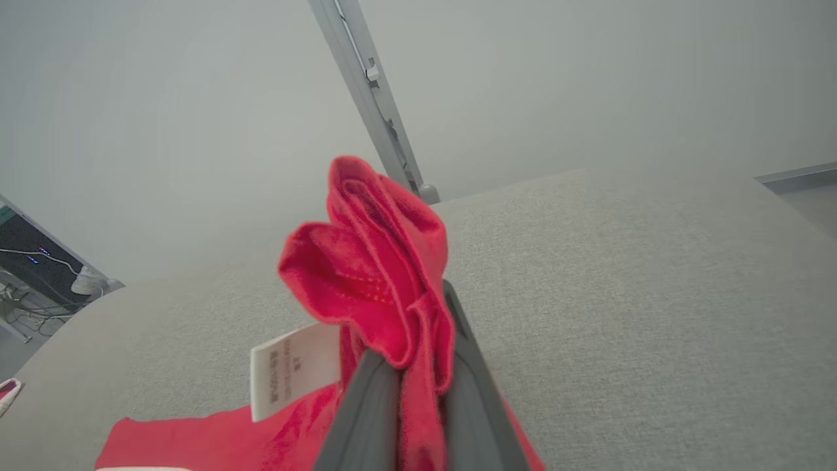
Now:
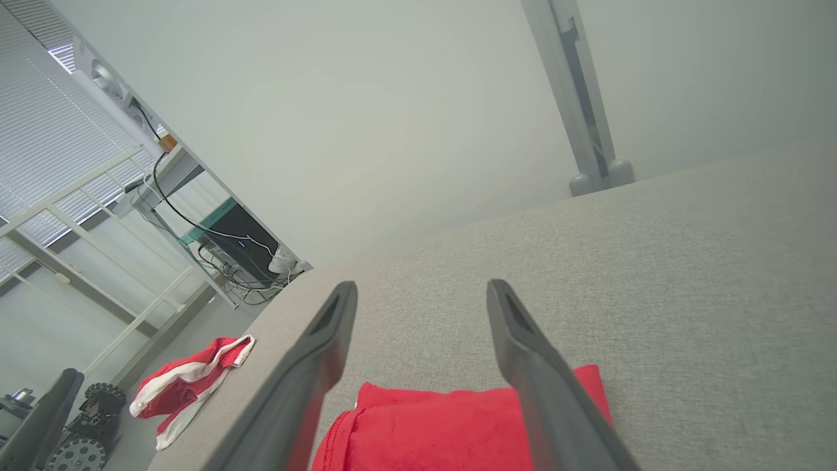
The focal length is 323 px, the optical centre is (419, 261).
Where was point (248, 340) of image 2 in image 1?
[12, 385]
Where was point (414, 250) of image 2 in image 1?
[219, 270]
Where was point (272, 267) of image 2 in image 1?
[76, 287]
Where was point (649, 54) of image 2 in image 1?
[436, 102]
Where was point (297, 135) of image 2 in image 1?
[92, 135]
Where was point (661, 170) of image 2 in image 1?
[457, 196]
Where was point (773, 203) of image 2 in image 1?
[476, 234]
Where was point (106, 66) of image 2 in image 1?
out of view
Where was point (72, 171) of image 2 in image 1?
out of view
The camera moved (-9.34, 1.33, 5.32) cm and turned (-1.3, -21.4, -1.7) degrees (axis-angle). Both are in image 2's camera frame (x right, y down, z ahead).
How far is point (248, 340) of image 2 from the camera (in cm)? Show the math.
Same point in image 1: (12, 385)
Lens distortion: too large to triangulate
Depth by eye ≈ 54.6 cm
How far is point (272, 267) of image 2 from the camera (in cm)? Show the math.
Same point in image 1: (76, 287)
Lens distortion: too large to triangulate
Depth by eye ≈ 154.9 cm
